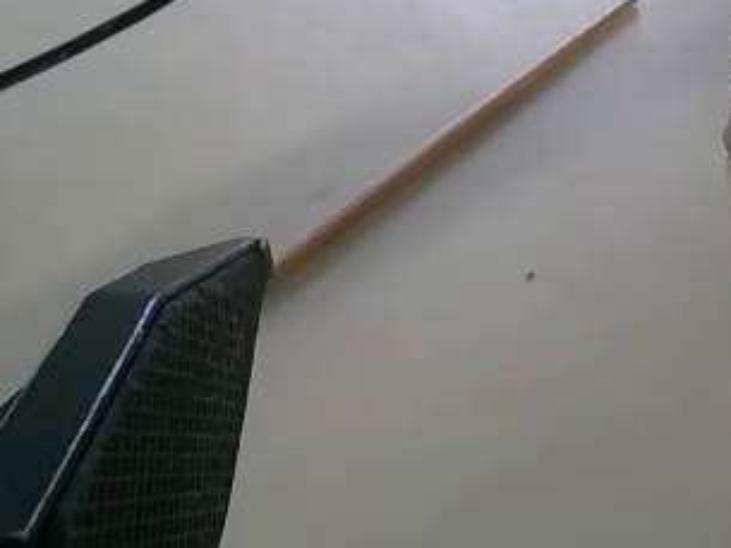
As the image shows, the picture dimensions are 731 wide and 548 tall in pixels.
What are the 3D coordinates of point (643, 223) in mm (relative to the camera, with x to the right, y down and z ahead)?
(106, -19, 352)

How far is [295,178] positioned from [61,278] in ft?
0.326

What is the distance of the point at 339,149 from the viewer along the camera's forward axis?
0.401 m

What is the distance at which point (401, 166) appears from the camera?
380 mm

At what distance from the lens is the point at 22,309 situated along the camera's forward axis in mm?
374

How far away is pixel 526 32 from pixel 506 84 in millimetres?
42

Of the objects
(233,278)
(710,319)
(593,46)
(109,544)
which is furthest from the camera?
(593,46)

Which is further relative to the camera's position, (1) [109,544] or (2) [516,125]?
(2) [516,125]

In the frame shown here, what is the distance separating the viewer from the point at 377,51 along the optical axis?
0.442 meters

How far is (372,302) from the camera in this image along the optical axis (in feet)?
1.134

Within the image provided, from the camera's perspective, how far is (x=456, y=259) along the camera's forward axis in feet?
1.159

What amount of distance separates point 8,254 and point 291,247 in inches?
4.72

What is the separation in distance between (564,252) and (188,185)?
15.9 centimetres

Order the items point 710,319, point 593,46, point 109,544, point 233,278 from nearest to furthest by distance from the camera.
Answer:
1. point 109,544
2. point 233,278
3. point 710,319
4. point 593,46

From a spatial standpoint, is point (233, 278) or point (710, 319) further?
point (710, 319)

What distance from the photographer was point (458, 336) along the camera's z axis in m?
0.330

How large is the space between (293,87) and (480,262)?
0.137 meters

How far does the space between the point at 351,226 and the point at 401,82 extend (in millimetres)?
90

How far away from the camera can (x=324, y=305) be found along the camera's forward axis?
1.142ft

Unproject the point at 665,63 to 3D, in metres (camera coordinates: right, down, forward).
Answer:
(0.136, -0.095, 0.412)

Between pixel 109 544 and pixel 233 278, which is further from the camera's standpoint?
pixel 233 278

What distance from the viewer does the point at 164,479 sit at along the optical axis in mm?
75

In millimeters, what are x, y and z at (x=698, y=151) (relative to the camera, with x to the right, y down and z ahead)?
(136, -50, 372)
